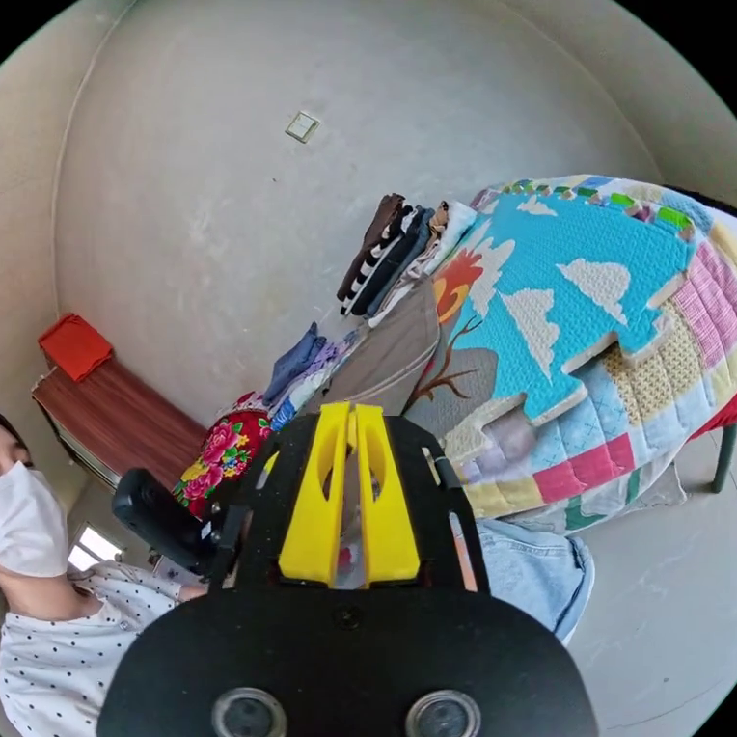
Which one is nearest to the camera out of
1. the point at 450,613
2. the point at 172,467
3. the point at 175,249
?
the point at 450,613

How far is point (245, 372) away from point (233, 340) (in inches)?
8.63

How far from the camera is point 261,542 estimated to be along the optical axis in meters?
0.056

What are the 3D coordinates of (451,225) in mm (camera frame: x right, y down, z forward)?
(218, -375, 649)

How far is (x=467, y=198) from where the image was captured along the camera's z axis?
0.924 m

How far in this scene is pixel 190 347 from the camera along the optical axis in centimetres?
148.1

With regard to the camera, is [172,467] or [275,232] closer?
[275,232]

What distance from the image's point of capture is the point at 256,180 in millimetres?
964

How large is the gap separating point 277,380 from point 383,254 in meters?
0.737

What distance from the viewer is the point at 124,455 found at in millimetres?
1300

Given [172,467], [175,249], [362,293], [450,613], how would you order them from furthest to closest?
[172,467] > [175,249] > [362,293] > [450,613]

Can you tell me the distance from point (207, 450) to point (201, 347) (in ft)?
2.044

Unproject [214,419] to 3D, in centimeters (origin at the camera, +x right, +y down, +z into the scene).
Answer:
(-115.4, 35.3, 180.8)

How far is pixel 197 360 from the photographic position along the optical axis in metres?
1.529

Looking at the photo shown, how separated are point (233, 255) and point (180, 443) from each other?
1.377m

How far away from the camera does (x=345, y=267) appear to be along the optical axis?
3.739ft

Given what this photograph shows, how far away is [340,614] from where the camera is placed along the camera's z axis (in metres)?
0.039

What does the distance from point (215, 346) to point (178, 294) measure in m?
0.378

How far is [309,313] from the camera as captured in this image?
127.8 cm

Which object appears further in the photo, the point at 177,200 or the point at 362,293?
the point at 177,200

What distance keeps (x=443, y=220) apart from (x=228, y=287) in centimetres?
107.6

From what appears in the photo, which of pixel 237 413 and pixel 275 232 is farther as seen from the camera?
pixel 237 413

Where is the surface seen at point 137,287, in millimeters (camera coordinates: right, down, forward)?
(-1405, -559, 1281)
